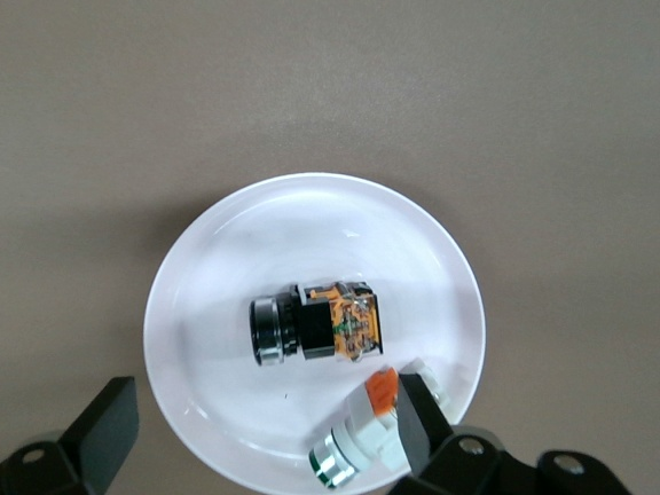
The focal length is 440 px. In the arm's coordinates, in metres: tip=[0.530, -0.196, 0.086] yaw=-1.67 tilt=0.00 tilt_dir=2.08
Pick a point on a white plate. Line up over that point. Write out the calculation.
White plate: at (251, 419)
Spot straight below the gripper: (274, 321)
Gap right in the image ≈ -0.016 m
Gap up in the image ≈ -0.069 m
Image right, in the arm's axes = (cos(yaw), sin(yaw)) = (cos(-1.67), sin(-1.67)) = (-0.099, -0.995)
Image up, in the arm's axes = (-sin(yaw), cos(yaw)) = (0.995, -0.099)
Move = gap right × image right + gap up × image up = -0.016 × (-0.099, -0.995) + (-0.069) × (0.995, -0.099) = (-0.067, 0.023) m
Target = tip + move = (0.530, -0.196) + (-0.067, 0.023) = (0.463, -0.173) m
Distance to move = √((-0.067)² + 0.023²) = 0.071 m
Lined up already (within 0.02 m)? 0.071 ≥ 0.02, so no
